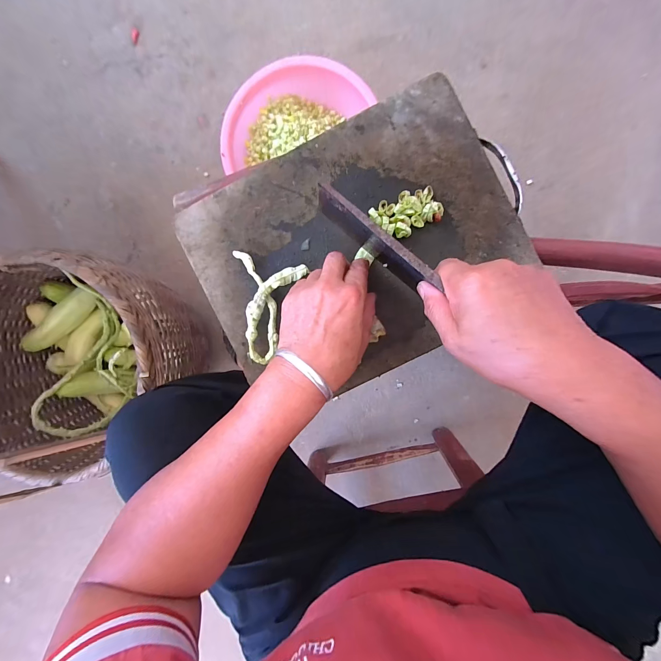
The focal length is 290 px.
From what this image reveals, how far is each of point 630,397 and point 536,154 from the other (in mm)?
747

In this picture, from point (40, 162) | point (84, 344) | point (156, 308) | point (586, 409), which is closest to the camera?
point (586, 409)

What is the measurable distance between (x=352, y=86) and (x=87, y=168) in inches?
26.83

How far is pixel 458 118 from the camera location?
0.33 meters

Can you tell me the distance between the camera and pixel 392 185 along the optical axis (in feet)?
1.08

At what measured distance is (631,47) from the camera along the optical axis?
0.61 meters

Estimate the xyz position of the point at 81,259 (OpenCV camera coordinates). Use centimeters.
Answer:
(-39.5, -11.2, 46.1)

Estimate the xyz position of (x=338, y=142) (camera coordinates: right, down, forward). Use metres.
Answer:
(0.009, -0.214, 0.331)

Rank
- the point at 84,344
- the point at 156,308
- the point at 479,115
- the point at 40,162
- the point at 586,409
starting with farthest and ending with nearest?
the point at 40,162
the point at 479,115
the point at 84,344
the point at 156,308
the point at 586,409

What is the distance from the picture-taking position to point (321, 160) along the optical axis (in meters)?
0.33

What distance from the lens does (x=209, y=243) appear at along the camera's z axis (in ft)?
1.13

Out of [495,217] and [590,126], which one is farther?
[590,126]

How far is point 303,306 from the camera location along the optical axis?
0.829ft

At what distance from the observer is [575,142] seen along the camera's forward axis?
65.3 cm

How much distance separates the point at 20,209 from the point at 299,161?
0.86 metres

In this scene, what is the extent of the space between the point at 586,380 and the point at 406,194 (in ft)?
0.81

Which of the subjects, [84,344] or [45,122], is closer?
[84,344]

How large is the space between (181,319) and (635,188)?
1.02m

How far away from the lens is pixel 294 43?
2.262ft

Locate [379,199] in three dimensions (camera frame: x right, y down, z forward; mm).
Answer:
(55, -149, 330)

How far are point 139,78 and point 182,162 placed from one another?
224 mm

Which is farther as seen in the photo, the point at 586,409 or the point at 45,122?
the point at 45,122

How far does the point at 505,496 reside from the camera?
321 millimetres
